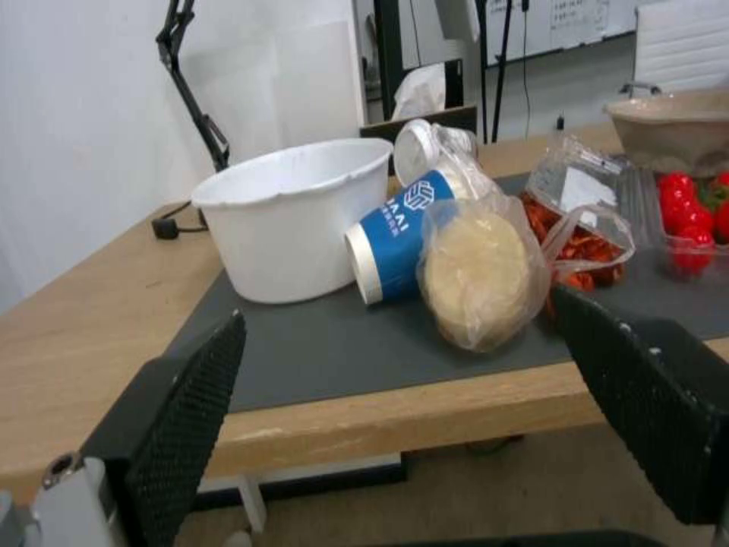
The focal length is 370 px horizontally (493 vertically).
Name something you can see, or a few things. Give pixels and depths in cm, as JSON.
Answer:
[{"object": "blue-and-white paper cup", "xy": [394, 235], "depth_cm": 32.6}, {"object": "large white bowl", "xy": [295, 216], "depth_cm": 33.7}]

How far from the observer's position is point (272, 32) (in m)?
0.761

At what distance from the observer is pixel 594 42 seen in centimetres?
235.6

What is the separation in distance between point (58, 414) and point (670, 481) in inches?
15.40

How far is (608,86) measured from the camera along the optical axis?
2580 mm

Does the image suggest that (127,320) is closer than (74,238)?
Yes

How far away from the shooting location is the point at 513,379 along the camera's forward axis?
25.1 cm

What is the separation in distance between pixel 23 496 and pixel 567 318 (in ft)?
1.148

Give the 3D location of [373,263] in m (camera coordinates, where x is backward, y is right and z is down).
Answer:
(-0.323, 0.008, -0.010)

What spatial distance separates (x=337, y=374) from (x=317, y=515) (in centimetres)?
94.2

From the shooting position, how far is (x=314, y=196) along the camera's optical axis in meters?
0.334

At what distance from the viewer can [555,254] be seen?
0.957 feet

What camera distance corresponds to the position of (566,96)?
8.560 ft

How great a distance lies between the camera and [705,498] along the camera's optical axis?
0.070 m

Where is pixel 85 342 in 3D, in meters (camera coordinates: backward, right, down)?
(-0.397, -0.299, 0.051)

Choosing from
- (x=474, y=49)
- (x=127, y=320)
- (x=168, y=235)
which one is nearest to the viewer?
(x=127, y=320)

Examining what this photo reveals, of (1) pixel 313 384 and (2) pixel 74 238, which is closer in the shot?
(1) pixel 313 384

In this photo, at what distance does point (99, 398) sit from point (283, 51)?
0.621 meters
